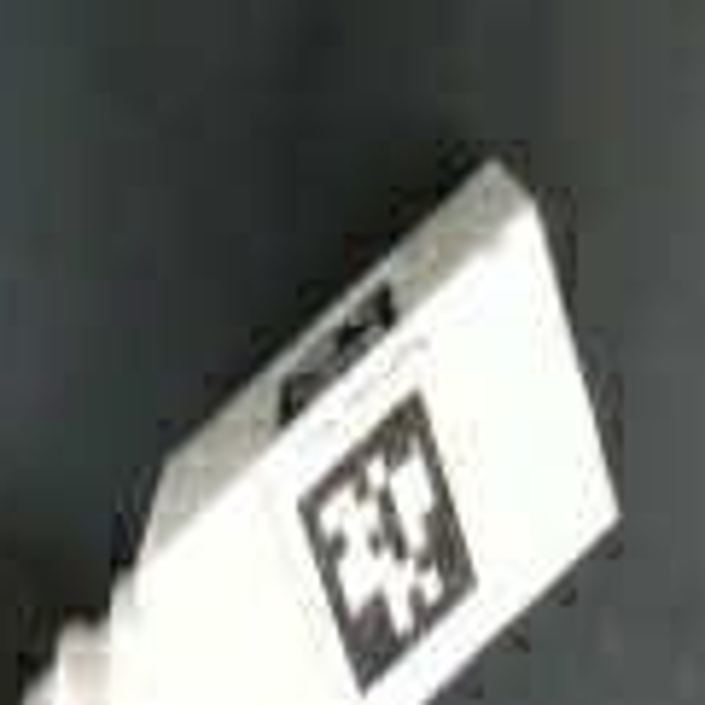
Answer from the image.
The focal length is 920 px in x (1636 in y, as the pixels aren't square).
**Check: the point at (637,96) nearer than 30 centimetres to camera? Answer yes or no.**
yes

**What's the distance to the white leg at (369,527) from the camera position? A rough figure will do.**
13 centimetres

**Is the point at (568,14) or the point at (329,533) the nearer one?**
the point at (329,533)

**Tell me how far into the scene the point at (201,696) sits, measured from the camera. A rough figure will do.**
13 centimetres

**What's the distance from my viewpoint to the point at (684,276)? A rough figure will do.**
16 centimetres

